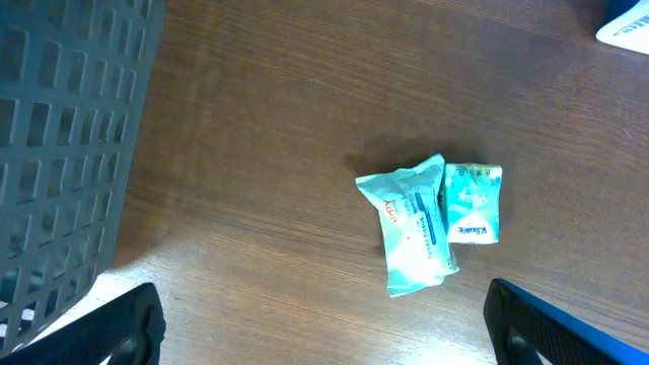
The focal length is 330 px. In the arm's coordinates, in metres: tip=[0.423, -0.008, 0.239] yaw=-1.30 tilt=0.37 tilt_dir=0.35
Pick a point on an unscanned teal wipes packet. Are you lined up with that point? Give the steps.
Unscanned teal wipes packet: pixel (402, 192)
Spot straight below the gripper: (332, 194)
Offset right in the image ≈ 0.065 m
Offset up in the image ≈ 0.008 m
Image right, in the arm's axes = (cos(yaw), sin(yaw)) = (cos(-1.30), sin(-1.30)) = (0.267, -0.964)
Image up, in the arm's axes = (-sin(yaw), cos(yaw)) = (0.964, 0.267)
Move = offset right × image right + offset up × image up = 0.065 × (0.267, -0.964) + 0.008 × (0.964, 0.267) = (0.025, -0.061) m
Target = tip + move = (0.423, -0.008) + (0.025, -0.061) = (0.448, -0.069) m
Distance to move = √(0.025² + (-0.061)²) = 0.066 m
Lined up (within 0.02 m)? 0.066 ≥ 0.02, so no
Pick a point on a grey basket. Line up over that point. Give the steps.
Grey basket: pixel (79, 44)
Spot straight below the gripper: (332, 194)
Offset right in the image ≈ -0.168 m
Offset up in the image ≈ 0.115 m
Image right, in the arm's axes = (cos(yaw), sin(yaw)) = (cos(-1.30), sin(-1.30)) = (0.267, -0.964)
Image up, in the arm's axes = (-sin(yaw), cos(yaw)) = (0.964, 0.267)
Move = offset right × image right + offset up × image up = -0.168 × (0.267, -0.964) + 0.115 × (0.964, 0.267) = (0.066, 0.193) m
Target = tip + move = (0.423, -0.008) + (0.066, 0.193) = (0.489, 0.185) m
Distance to move = √(0.066² + 0.193²) = 0.204 m
Lined up before moving (within 0.02 m)? 0.204 ≥ 0.02, so no
